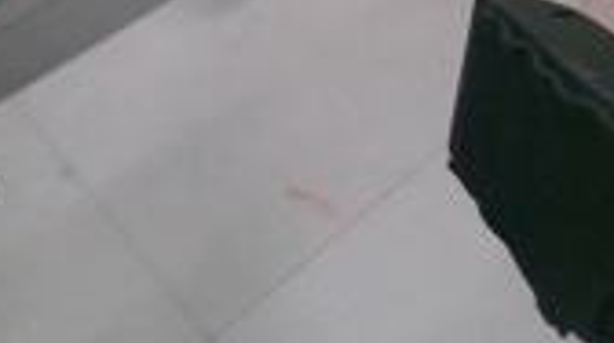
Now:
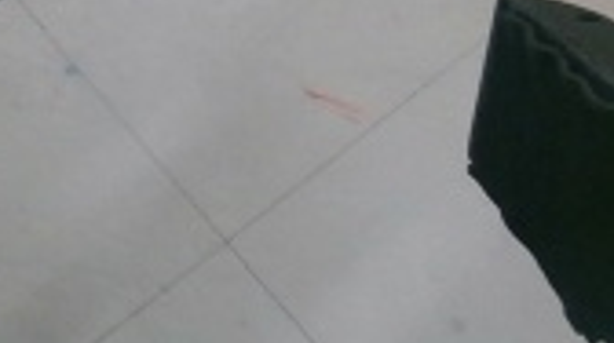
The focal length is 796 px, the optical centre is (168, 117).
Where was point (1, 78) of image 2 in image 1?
[1, 181]
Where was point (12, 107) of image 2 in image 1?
[11, 210]
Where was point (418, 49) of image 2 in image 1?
[396, 144]
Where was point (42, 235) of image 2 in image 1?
[38, 335]
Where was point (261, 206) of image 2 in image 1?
[244, 303]
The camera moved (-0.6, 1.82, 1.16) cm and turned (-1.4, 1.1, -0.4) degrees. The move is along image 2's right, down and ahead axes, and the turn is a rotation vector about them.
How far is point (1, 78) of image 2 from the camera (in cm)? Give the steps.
Match in image 1: (1, 181)
Lens distortion: small
With the camera's turn undone = (1, 181) rotated by (1.4, -1.1, 0.4) degrees = (-15, 160)
Parallax in y = 160 - 78 = 82 px
Pixels from centre = 160 - 117 = 43 px
Depth = (focal length · move down - pixels from centre · move ahead) / parallax = (796 · 1.82 - 43 · 1.16) / 82 = (1448.72 - 49.88) / 82 = 1398.84 / 82 = 17.1 cm
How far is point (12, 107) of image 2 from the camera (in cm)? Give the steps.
Match in image 1: (11, 210)
Lens distortion: small
With the camera's turn undone = (11, 210) rotated by (1.4, -1.1, 0.4) degrees = (-5, 190)
Parallax in y = 190 - 107 = 83 px
Pixels from centre = 190 - 117 = 73 px
Depth = (focal length · move down - pixels from centre · move ahead) / parallax = (796 · 1.82 - 73 · 1.16) / 83 = (1448.72 - 84.68) / 83 = 1364.04 / 83 = 16.4 cm
